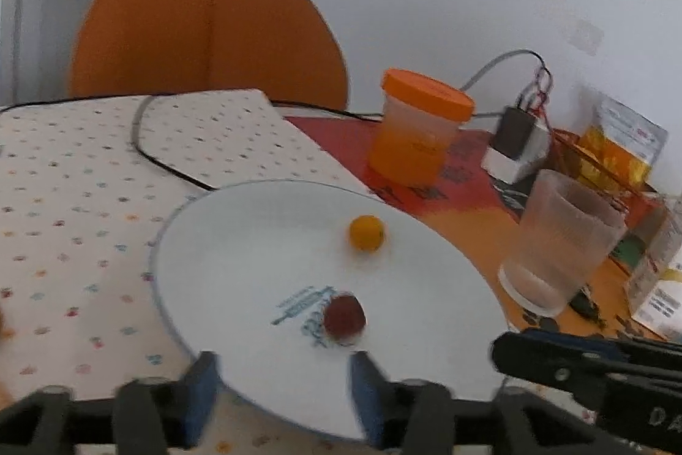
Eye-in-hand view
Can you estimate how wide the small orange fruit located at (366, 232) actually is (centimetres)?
about 2.6 centimeters
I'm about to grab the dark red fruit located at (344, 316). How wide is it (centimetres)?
about 2.3 centimeters
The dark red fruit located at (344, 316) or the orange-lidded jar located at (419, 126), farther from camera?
the orange-lidded jar
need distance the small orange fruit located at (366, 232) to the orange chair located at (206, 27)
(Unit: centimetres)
about 55.7 centimeters
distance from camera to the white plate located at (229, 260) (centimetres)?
about 27.2 centimeters
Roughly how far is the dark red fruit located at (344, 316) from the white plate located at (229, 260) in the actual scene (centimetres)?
about 7.7 centimeters
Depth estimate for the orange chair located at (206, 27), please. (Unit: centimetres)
about 68.5 centimeters
